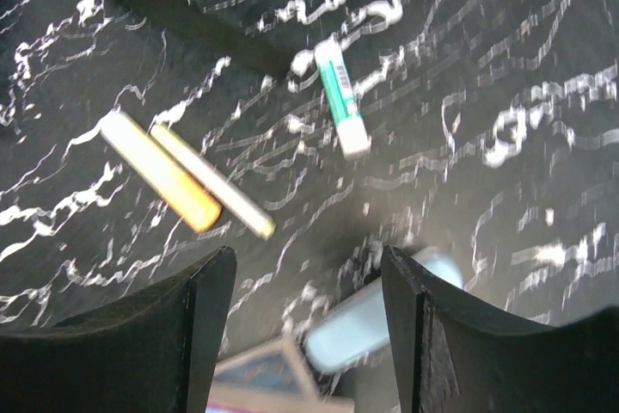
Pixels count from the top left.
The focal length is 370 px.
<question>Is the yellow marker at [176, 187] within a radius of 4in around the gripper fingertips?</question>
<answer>no</answer>
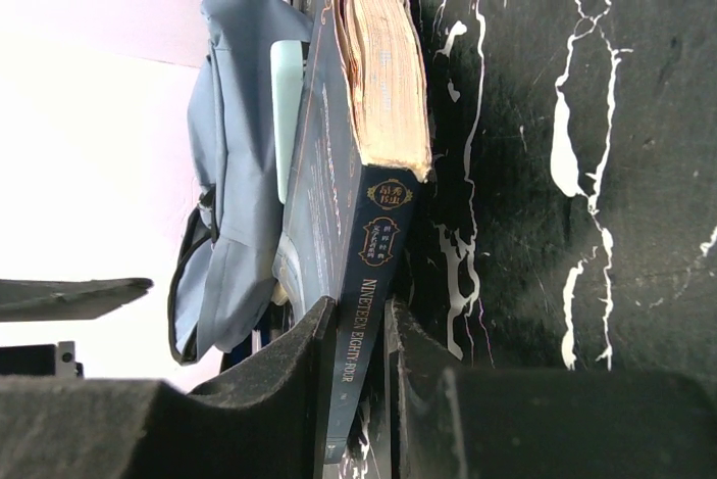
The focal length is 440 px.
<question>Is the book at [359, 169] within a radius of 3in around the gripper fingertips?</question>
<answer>yes</answer>
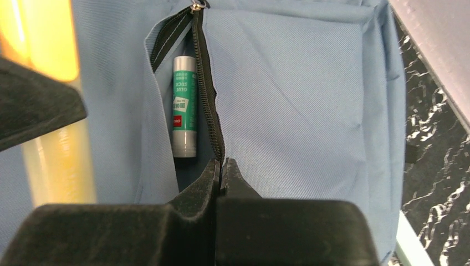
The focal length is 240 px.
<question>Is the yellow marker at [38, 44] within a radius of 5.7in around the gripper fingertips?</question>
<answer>yes</answer>
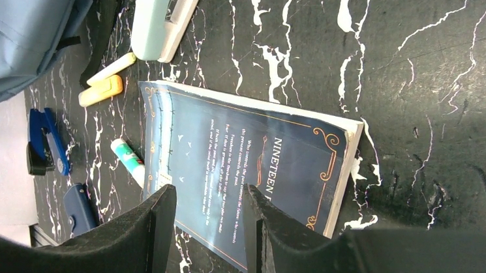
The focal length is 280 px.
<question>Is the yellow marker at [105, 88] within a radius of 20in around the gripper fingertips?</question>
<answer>yes</answer>
